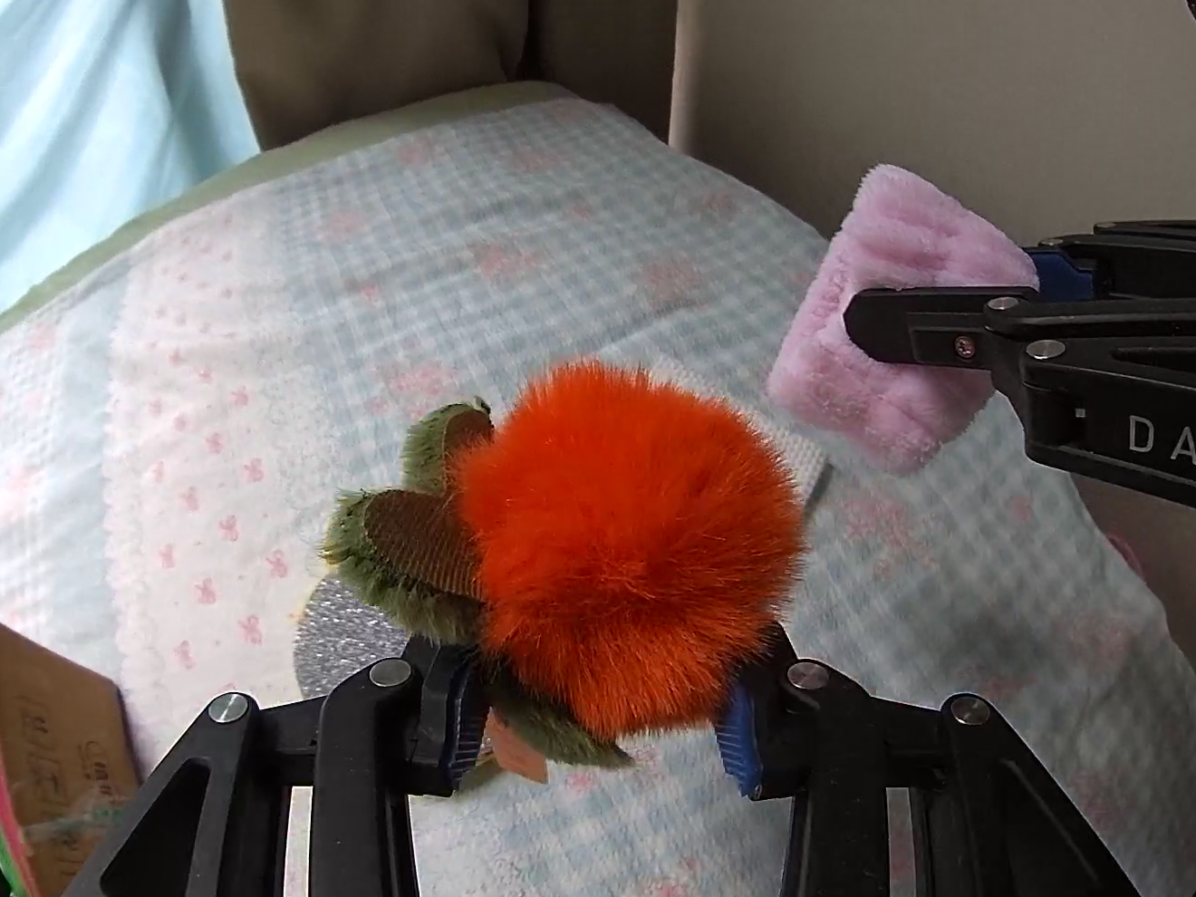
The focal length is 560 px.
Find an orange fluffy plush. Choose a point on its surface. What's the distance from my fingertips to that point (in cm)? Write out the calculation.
Where the fingertips would meet: pixel (601, 574), depth ≈ 13.1 cm
Orange fluffy plush: pixel (633, 522), depth ≈ 8.0 cm
Ahead = object depth − fingertip depth = 8.0 − 13.1 = -5.1 cm
Right of the fingertips ≈ 0.5 cm
Down from the fingertips ≈ -2.1 cm
Total distance = √(ahead² + right² + down²) = √((-5.1)² + 0.5² + (-2.1)²) = 5.5 cm
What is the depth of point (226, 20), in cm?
40.0
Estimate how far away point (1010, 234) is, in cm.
36.5
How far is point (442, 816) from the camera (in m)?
0.177
